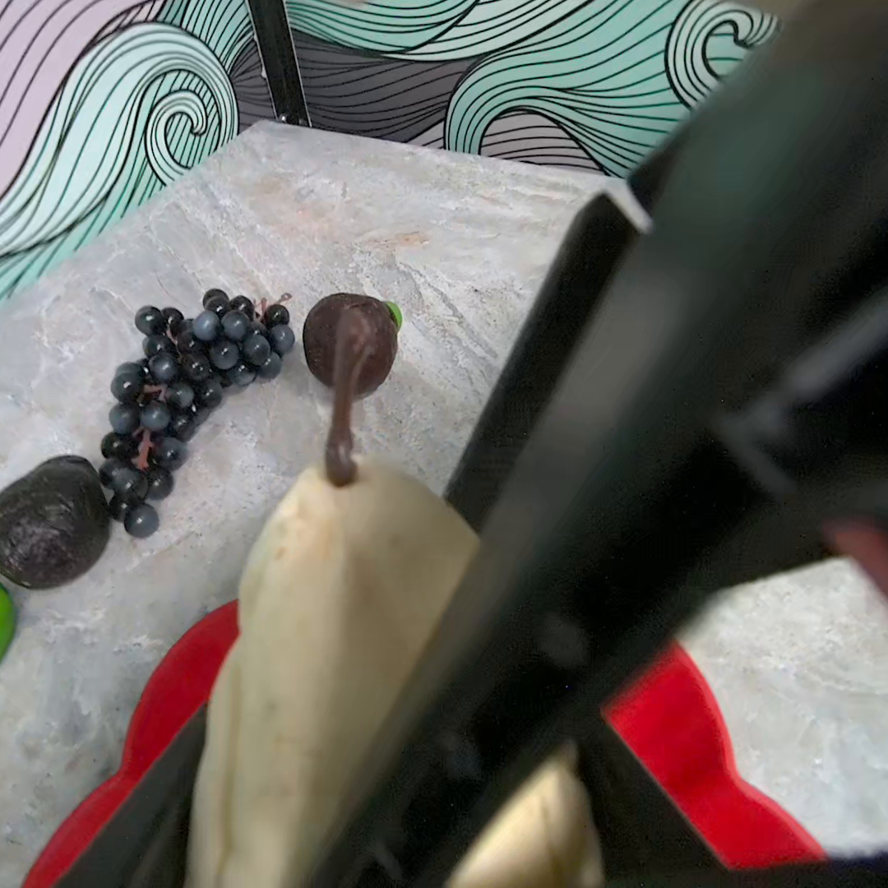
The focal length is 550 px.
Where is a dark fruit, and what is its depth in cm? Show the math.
Pixel: (42, 526)
Endpoints: (18, 479), (81, 574)
Apparent span = √((81 − 18)² + (574 − 479)²) = 114 px
Actual span ≈ 5.6 cm
Depth = focal length × actual span / apparent span = 550 × 5.6 / 114 = 27.0 cm
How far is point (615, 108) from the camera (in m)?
0.530
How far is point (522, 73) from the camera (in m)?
0.557
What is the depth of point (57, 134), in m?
0.533
